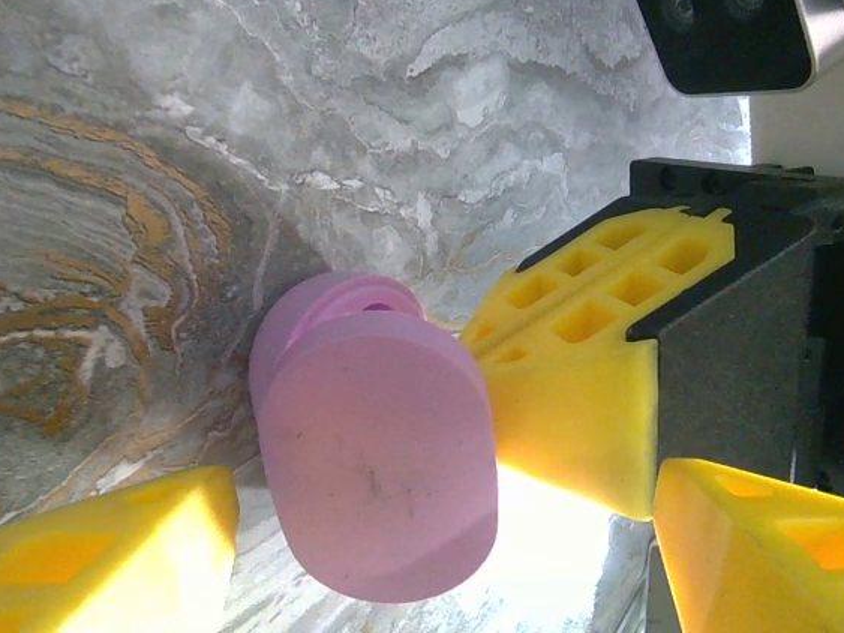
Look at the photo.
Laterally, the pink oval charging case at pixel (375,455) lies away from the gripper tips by 1.1 cm to the left.
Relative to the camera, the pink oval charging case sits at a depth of 9.6 cm.
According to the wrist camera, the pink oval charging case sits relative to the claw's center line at 0.3 cm up.
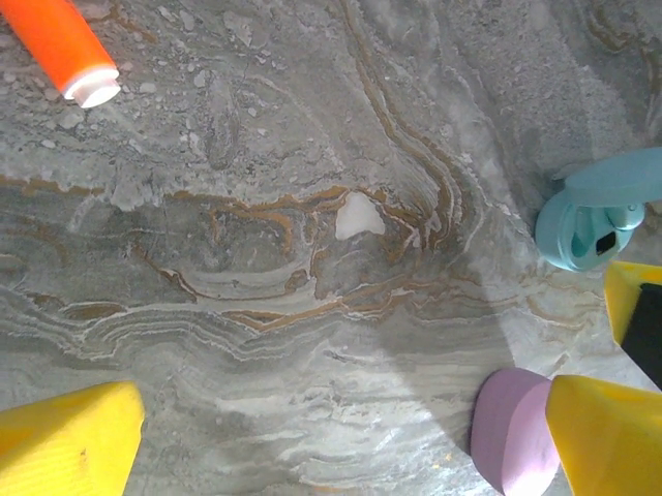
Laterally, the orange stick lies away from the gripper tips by 6.8 cm to the left.
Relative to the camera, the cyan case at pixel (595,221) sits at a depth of 19.2 cm.
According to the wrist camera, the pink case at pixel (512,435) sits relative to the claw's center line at 7.8 cm down.
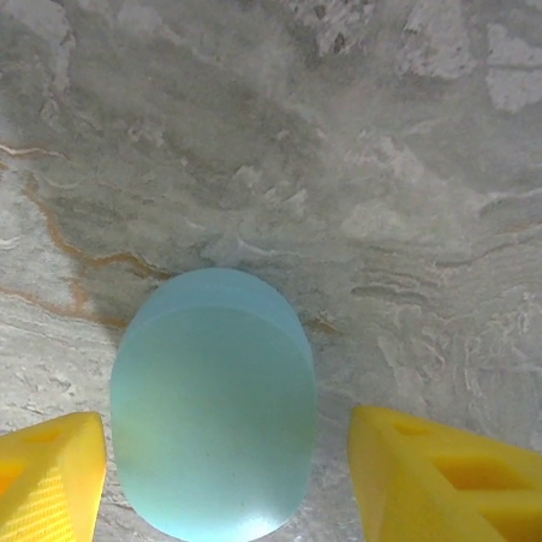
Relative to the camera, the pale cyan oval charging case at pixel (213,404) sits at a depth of 8.0 cm.
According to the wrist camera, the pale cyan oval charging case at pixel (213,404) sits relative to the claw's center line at 1.4 cm up.
